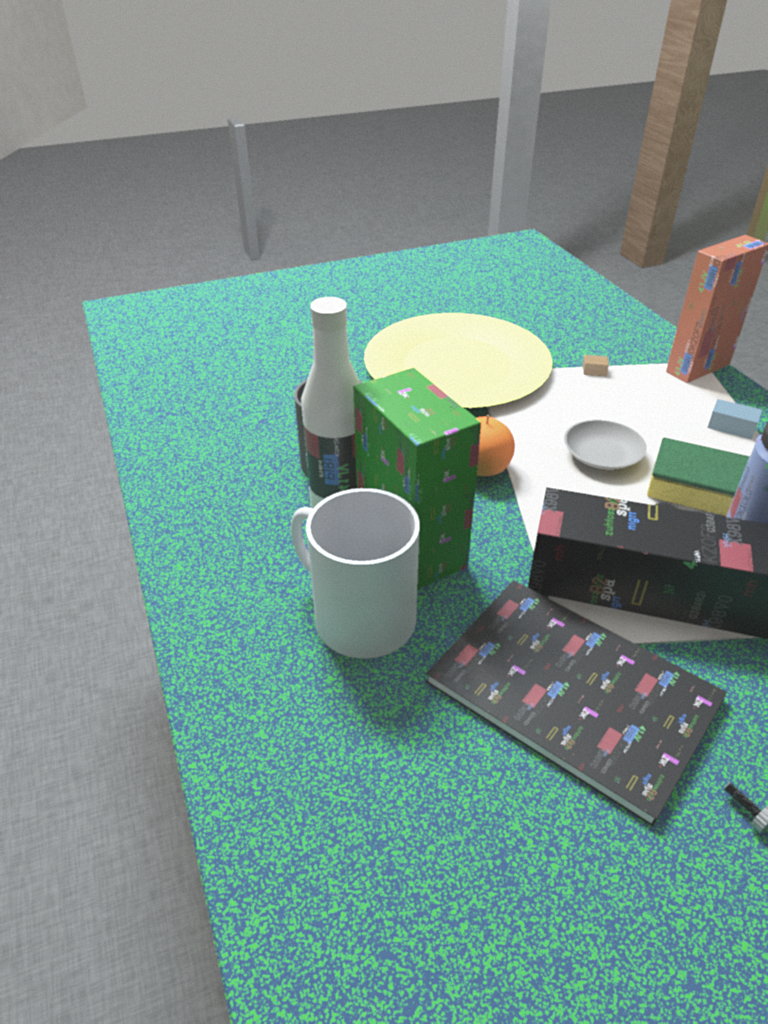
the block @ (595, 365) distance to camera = 98.6 cm
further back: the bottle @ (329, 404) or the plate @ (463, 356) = the plate
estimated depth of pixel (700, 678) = 62.1 cm
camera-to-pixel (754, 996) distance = 45.9 cm
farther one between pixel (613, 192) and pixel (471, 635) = pixel (613, 192)
